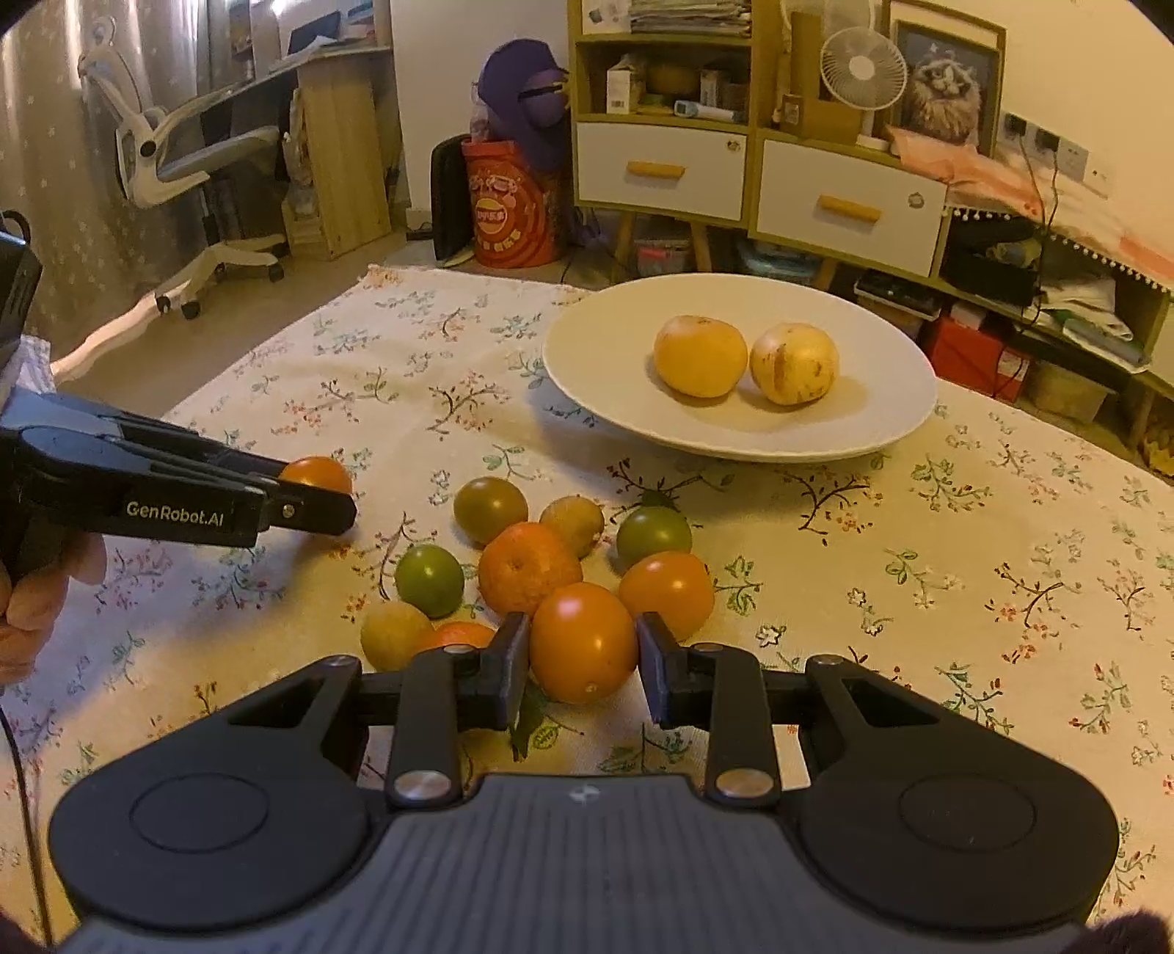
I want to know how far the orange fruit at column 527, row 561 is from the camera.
It's about 0.186 metres away.
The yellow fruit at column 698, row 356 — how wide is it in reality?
Best guess: 0.050 metres.
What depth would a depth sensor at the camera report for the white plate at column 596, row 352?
Roughly 0.294 metres.
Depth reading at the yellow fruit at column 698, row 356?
The depth is 0.271 metres.
